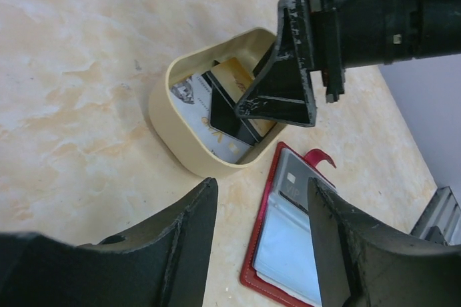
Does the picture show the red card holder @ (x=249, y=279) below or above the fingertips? below
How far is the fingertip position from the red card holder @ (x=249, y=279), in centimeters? 12.5 centimeters
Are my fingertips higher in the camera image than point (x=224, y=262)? yes
